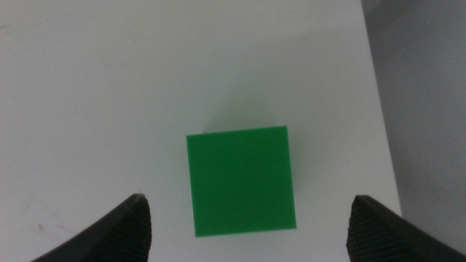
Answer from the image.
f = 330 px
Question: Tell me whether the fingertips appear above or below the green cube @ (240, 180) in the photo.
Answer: Below.

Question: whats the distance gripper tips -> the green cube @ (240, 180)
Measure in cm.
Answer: 3.8 cm.

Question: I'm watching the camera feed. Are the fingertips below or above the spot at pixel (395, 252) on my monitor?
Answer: Above.

